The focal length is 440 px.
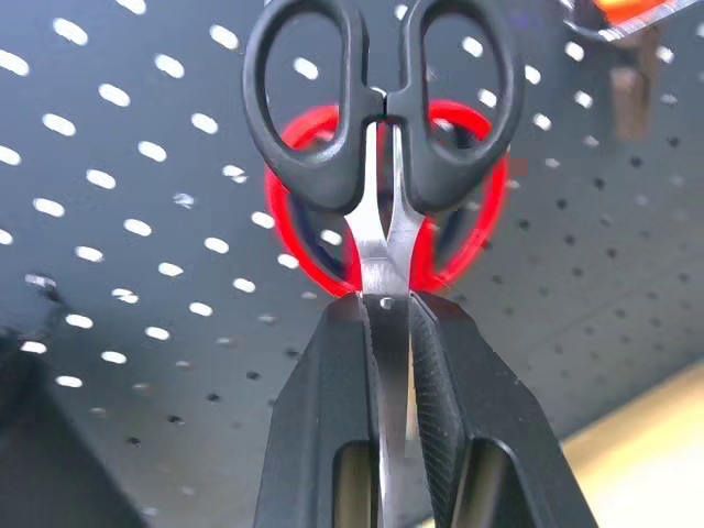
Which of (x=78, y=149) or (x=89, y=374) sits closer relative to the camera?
(x=78, y=149)

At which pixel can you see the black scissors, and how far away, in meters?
(381, 122), 0.097 meters

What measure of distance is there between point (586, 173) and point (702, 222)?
3.85 inches

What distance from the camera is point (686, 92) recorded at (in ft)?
0.680

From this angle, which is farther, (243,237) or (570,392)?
(570,392)

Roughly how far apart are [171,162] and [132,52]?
0.039 meters

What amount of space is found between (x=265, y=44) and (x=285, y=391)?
66 mm

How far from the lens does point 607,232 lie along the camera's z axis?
0.236 m

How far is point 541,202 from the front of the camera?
216 mm

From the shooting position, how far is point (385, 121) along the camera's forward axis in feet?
0.305

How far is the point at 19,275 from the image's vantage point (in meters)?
0.175

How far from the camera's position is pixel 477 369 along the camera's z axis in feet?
0.229

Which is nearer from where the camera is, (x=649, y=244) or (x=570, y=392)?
(x=649, y=244)

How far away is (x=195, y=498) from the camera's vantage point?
25.4 cm

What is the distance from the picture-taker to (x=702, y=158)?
22.9 centimetres

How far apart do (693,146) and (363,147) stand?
0.224m

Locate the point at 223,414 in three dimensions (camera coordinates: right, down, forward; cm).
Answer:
(-6.7, 7.8, 22.8)

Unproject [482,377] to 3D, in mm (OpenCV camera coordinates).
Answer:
(21, 18, 68)
